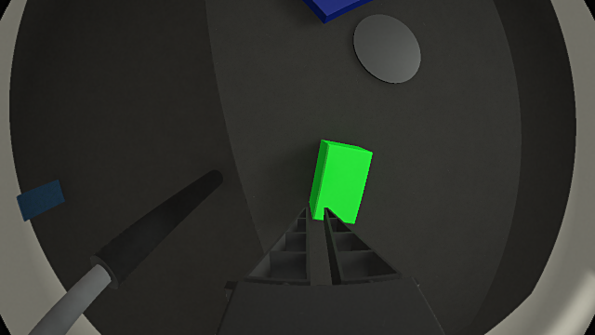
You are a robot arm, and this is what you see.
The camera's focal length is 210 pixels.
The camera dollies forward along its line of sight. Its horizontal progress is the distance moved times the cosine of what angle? 77 degrees
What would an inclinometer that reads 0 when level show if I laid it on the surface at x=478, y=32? 0 degrees
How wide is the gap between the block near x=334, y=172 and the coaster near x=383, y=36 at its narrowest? 8.4 centimeters
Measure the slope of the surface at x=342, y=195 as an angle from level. 0 degrees
